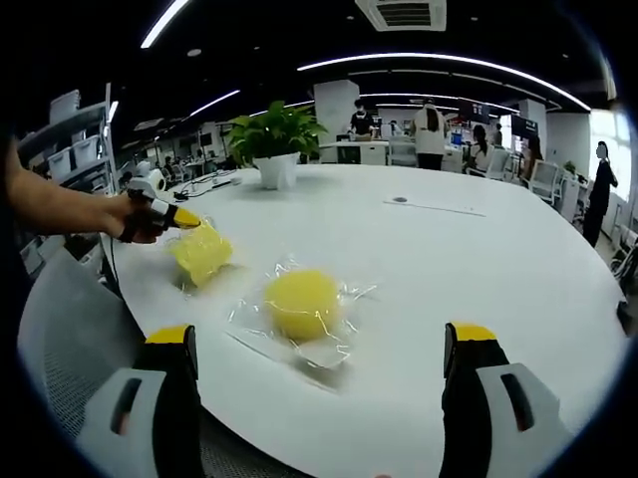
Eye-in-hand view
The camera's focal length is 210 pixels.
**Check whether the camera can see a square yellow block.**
Yes

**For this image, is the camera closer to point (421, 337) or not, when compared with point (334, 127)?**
Yes

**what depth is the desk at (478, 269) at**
26.2 cm

